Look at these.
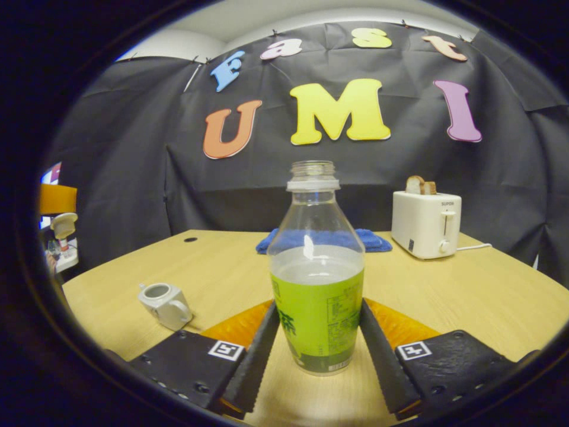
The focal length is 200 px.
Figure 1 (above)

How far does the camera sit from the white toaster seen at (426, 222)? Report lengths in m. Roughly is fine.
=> 0.32 meters.
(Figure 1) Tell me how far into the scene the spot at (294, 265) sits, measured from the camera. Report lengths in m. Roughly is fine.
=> Looks like 0.10 meters.
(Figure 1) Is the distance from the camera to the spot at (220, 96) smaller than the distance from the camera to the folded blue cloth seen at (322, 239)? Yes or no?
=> no
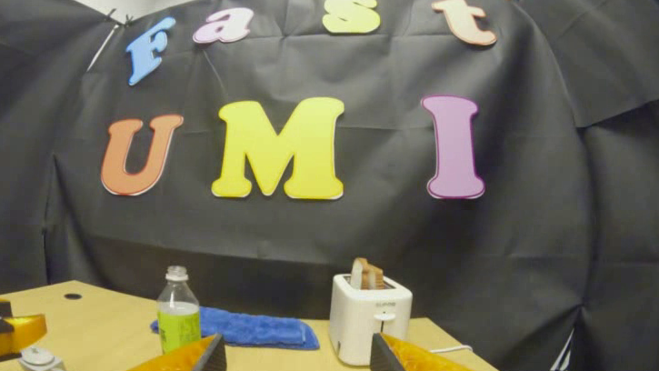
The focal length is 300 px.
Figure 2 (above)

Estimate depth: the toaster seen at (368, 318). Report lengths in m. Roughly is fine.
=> Around 0.43 meters.
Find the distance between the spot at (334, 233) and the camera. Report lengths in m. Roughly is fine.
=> 0.70 meters.
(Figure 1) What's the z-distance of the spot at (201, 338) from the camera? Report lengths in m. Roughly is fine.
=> I'd say 0.07 meters.
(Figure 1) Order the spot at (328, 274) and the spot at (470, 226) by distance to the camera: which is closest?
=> The spot at (328, 274) is the nearer one.
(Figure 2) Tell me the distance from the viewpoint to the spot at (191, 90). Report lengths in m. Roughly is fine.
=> About 0.89 meters.
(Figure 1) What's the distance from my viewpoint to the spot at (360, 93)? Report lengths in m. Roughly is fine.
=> That's 0.54 meters.
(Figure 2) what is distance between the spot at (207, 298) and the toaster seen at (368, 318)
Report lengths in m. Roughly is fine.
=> That's roughly 0.50 meters.
